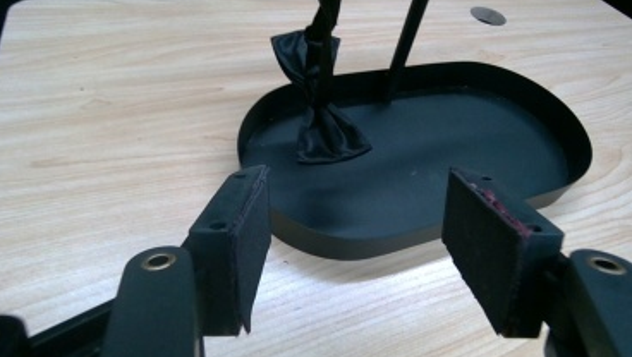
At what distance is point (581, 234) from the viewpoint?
0.926 feet

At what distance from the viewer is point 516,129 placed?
34.8 cm

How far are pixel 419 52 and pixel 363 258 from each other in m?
0.272

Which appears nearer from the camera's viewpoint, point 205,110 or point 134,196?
point 134,196

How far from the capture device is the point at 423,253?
0.839 ft

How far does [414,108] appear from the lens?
34.5 centimetres

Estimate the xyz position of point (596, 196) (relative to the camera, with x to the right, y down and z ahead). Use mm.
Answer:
(238, 15, 309)

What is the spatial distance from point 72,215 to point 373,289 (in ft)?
0.648

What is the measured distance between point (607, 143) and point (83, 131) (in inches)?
18.33

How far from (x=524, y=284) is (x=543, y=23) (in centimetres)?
56.2

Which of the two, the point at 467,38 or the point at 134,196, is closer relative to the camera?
the point at 134,196

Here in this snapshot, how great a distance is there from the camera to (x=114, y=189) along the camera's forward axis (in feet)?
0.840

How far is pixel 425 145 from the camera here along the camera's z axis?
1.045 feet

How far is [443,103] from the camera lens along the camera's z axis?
0.356 metres

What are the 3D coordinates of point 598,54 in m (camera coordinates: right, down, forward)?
(0.363, -0.160, 0.465)

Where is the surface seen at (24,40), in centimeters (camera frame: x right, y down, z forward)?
(-26.5, -12.6, 34.0)

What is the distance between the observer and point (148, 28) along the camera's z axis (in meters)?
0.376

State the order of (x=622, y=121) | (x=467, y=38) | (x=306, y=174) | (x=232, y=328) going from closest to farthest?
1. (x=232, y=328)
2. (x=306, y=174)
3. (x=622, y=121)
4. (x=467, y=38)

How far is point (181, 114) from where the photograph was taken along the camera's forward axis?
1.010 ft

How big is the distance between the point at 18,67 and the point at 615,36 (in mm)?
700

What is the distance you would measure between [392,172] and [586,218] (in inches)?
6.32

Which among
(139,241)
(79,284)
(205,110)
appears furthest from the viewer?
(205,110)

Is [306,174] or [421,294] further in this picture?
[306,174]
